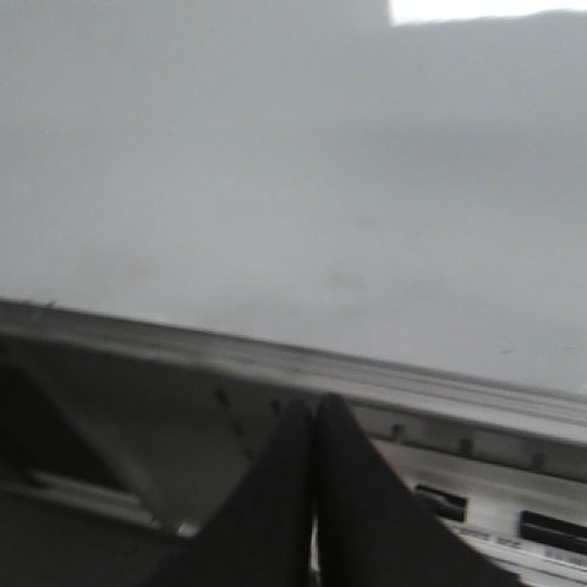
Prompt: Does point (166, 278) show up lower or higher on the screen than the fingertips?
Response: higher

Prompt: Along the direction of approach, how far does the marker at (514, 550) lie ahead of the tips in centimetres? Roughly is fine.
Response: 17 centimetres

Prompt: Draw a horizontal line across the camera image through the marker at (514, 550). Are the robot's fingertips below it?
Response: no

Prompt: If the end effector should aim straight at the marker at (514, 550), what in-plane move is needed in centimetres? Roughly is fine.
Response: 11 centimetres to the right; 19 centimetres down

